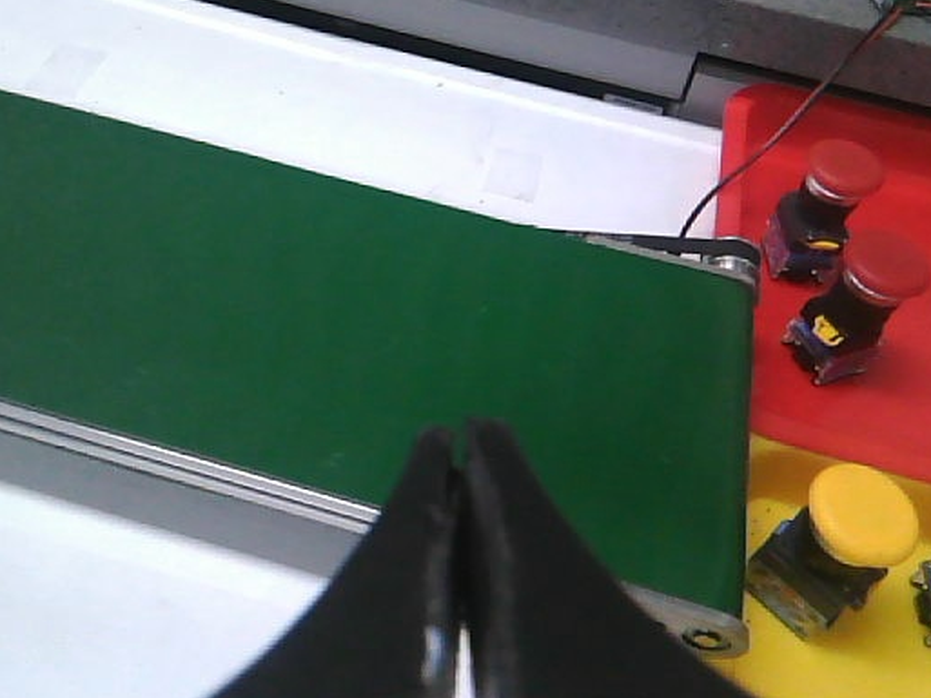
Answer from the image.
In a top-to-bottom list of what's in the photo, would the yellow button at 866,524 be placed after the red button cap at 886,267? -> yes
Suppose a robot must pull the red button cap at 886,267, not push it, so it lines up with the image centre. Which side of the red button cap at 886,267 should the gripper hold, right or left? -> left
